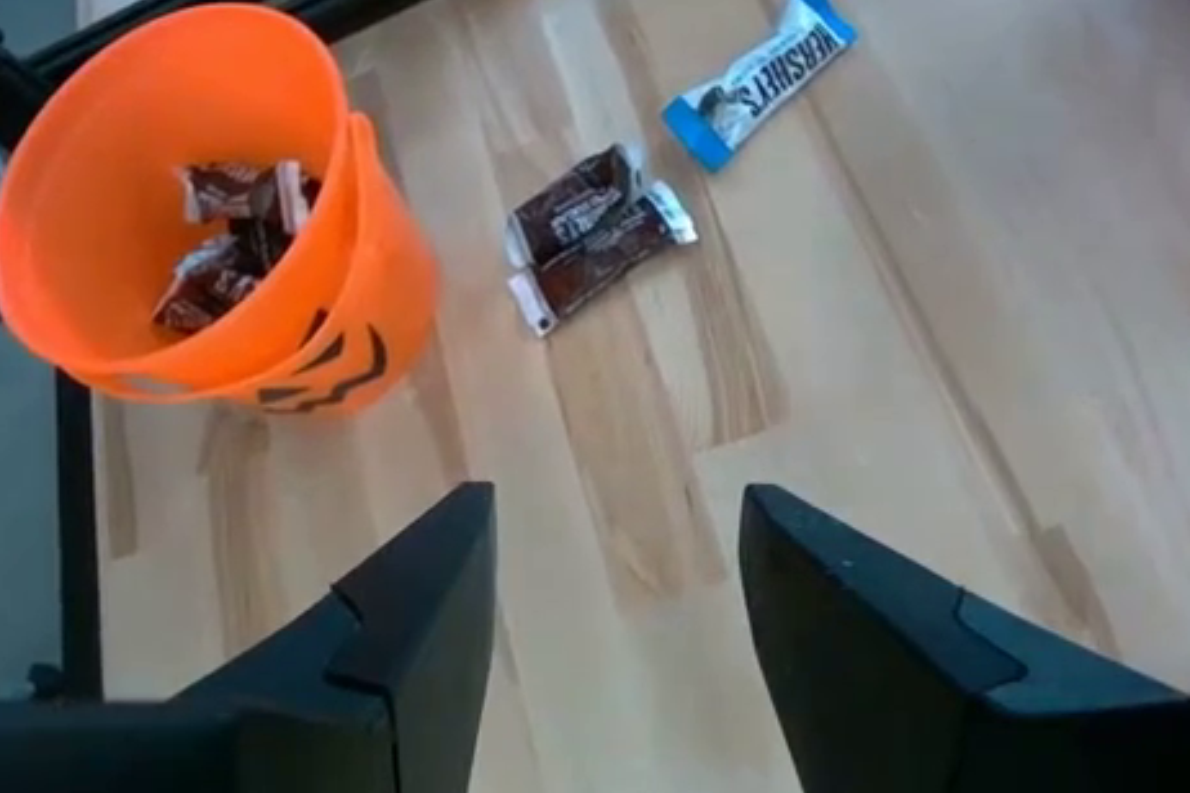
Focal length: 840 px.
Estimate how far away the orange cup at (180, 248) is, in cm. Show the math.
Real size ≈ 14.1 cm
Edges: (7, 327), (380, 157)
Apparent size = sqrt((380 - 7)^2 + (327 - 157)^2) = 410 px
Depth = focal length * real size / apparent size = 840 * 14.1 / 410 = 28.9 cm
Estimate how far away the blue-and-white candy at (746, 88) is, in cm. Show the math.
Real size ≈ 8.8 cm
Edges: (682, 146), (835, 8)
Apparent size = sqrt((835 - 682)^2 + (146 - 8)^2) = 206 px
Depth = focal length * real size / apparent size = 840 * 8.8 / 206 = 35.9 cm
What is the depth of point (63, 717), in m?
0.036
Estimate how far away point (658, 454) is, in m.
0.327
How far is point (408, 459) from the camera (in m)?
0.358
